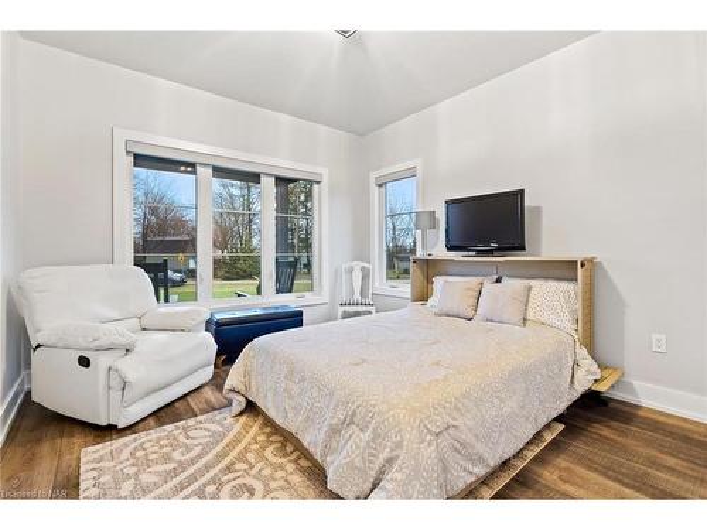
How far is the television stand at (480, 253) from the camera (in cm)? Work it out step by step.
Edge pixels: (462, 253), (497, 252)
True size ≈ 31.0 cm
Apparent size = sqrt((497 - 462)^2 + (253 - 252)^2) = 35 px
Focal length ≈ 330 px
Distance = focal length * true size / apparent size = 330 * 31.0 / 35 = 292.3 cm
